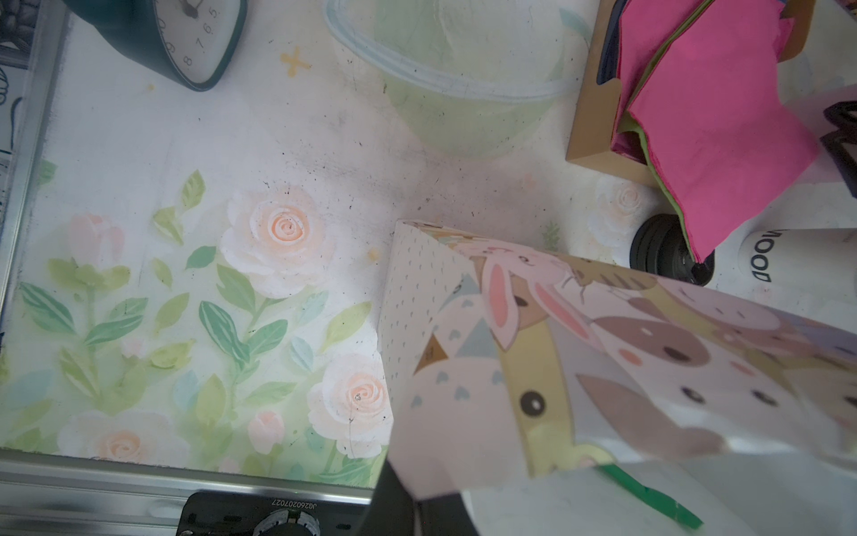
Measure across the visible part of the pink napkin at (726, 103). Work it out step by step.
True size: about 19.8 cm
Endpoints: (691, 25), (770, 201)
Size in the image = sqrt((770 - 691)^2 + (201 - 25)^2) = 193 px
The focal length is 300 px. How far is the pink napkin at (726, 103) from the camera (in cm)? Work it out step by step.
Depth = focal length * true size / size in the image = 300 * 19.8 / 193 = 30.8 cm
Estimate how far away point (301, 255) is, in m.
0.28
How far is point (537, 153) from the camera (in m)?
0.32
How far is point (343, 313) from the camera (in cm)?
29.4
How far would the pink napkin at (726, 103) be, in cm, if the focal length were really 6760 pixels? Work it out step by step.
Depth = focal length * true size / size in the image = 6760 * 19.8 / 193 = 693.5 cm
